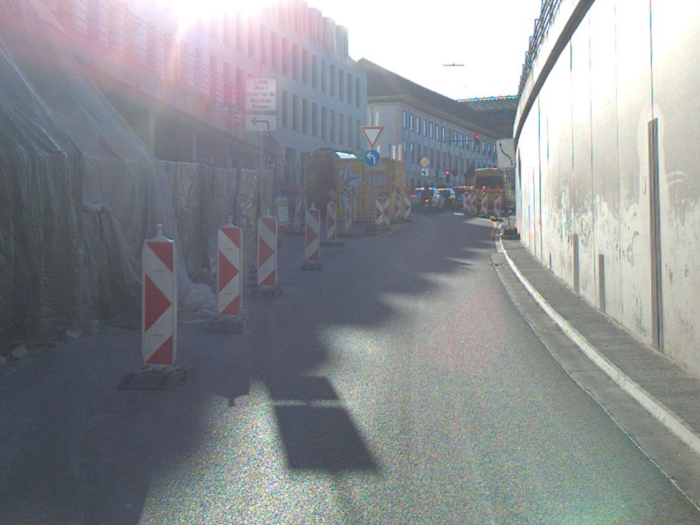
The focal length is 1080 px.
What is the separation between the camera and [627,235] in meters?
12.1

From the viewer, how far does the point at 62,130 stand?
12.8 m

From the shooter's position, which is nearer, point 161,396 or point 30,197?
point 161,396

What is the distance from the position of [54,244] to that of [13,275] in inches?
56.1

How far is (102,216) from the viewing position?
13.9 m

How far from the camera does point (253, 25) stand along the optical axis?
7377 cm

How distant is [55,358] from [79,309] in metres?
1.38

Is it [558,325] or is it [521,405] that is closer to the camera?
[521,405]

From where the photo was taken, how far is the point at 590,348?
36.8 ft

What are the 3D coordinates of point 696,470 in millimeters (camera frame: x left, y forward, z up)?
(-2052, 6372, -1173)

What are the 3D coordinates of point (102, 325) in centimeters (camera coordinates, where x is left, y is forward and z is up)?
(293, 1310, -71)

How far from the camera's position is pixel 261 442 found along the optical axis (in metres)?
7.18

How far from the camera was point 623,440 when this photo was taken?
284 inches

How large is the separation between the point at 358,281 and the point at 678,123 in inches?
400

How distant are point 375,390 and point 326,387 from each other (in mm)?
423

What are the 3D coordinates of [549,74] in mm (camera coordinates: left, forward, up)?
(-3800, 20362, 3417)

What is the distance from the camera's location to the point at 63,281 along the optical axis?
1191 centimetres

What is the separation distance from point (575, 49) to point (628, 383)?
8.16m

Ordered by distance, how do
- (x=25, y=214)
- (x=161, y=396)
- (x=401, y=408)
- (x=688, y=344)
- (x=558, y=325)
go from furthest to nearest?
(x=558, y=325), (x=25, y=214), (x=688, y=344), (x=161, y=396), (x=401, y=408)

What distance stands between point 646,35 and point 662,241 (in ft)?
6.81

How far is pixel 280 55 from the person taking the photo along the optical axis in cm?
7905

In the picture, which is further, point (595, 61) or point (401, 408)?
point (595, 61)

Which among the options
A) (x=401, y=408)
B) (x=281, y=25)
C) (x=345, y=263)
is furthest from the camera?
(x=281, y=25)
